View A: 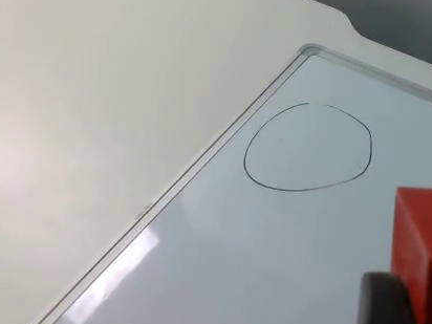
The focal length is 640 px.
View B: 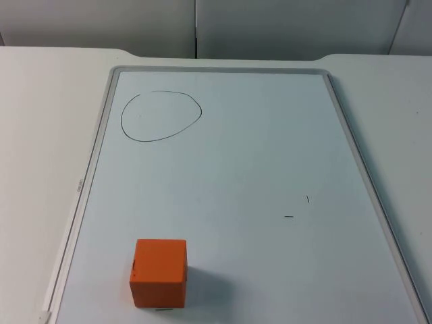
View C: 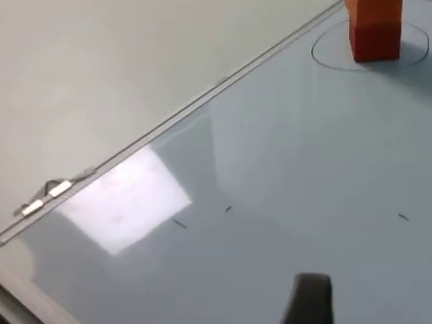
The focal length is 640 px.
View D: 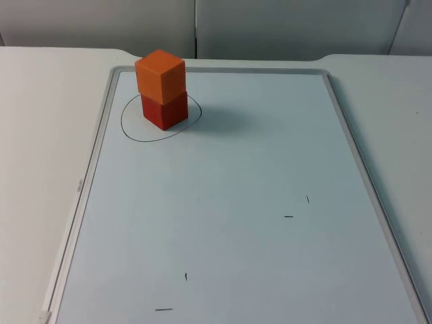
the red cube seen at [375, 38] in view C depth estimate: 68.5cm
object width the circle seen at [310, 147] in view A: 13.0cm
